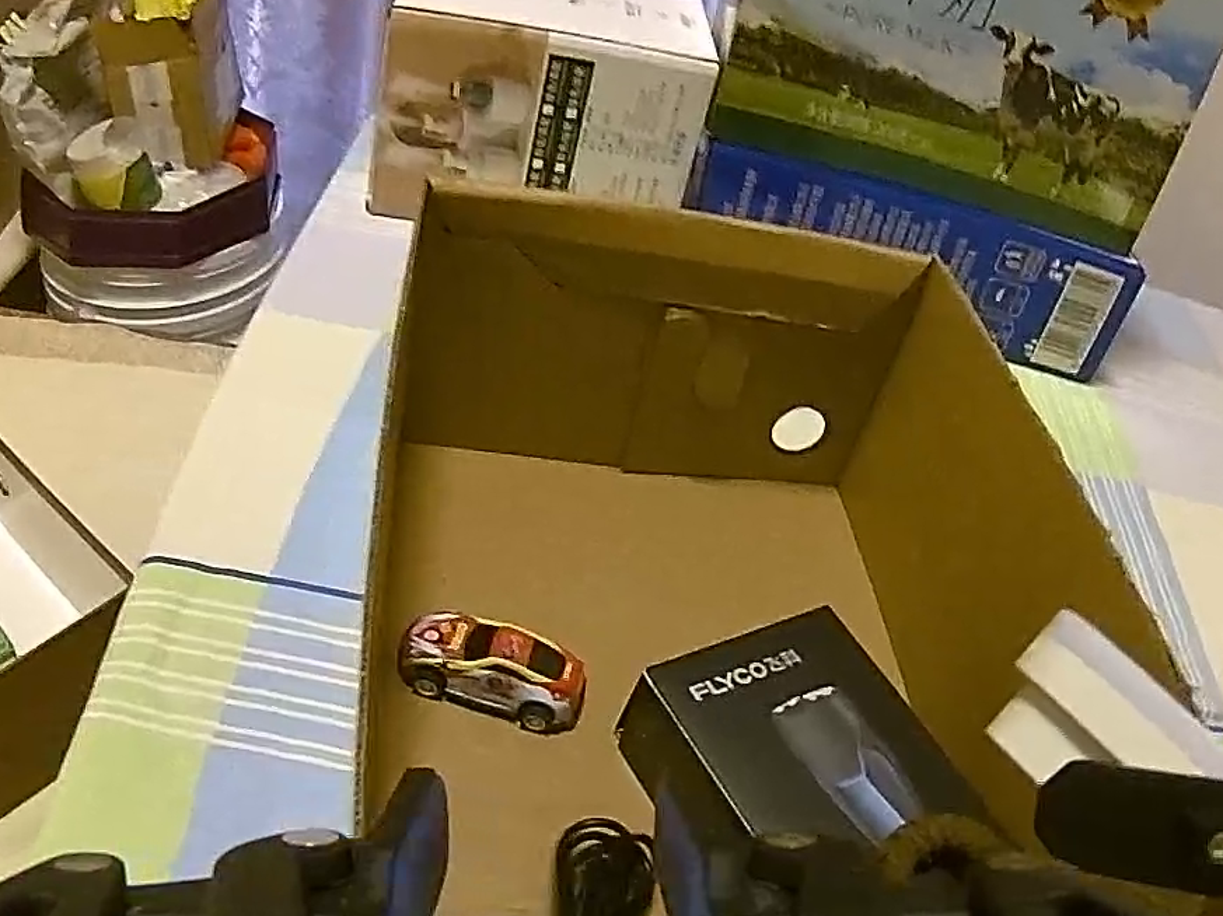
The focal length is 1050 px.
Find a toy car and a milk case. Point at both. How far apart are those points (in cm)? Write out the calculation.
Toy car: at (493, 671), depth ≈ 35.1 cm
Milk case: at (974, 31), depth ≈ 47.6 cm
Difference across the image ≈ 39.5 cm
Depth difference = 47.6 - 35.1 = 12.5 cm
Straight-line distance = √(difference across the image² + depth difference²) = √(39.5² + 12.5²) = 41.4 cm
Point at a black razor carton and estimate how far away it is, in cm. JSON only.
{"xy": [778, 733], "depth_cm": 32.0}
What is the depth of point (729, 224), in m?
0.384
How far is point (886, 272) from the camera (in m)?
0.399
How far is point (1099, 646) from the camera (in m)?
0.183
